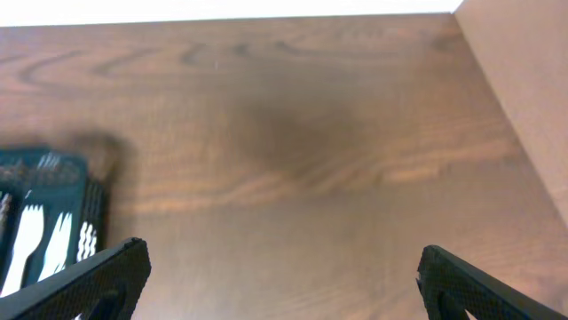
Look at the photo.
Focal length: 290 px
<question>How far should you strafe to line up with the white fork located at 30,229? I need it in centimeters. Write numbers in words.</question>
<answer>Thirty-one centimetres left</answer>
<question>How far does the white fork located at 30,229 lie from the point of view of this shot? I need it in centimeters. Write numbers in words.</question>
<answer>Thirty-six centimetres</answer>
